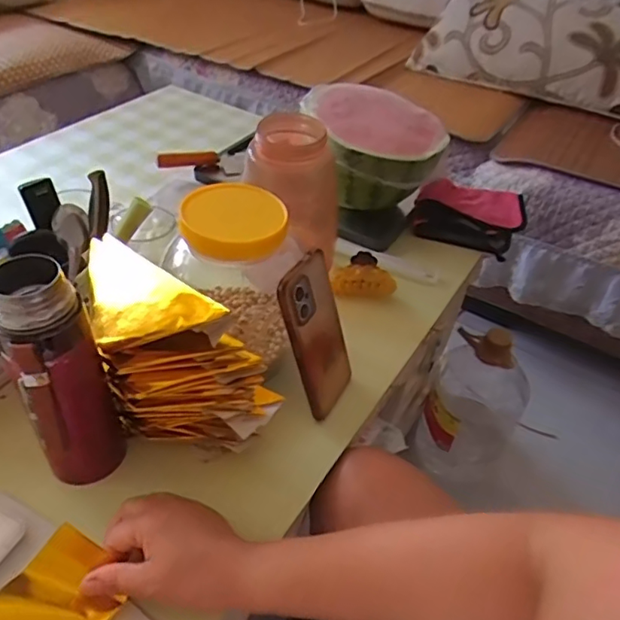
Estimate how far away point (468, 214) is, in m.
0.821
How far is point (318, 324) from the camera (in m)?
0.528
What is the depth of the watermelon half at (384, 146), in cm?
79.2
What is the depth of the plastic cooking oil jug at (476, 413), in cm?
99.0
